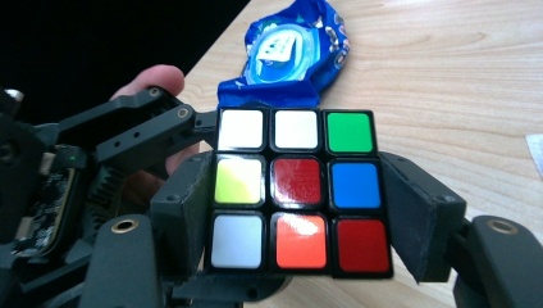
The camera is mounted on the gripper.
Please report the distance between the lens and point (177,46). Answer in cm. 84.4
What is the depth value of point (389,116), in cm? 23.1
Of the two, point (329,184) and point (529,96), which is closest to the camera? point (329,184)
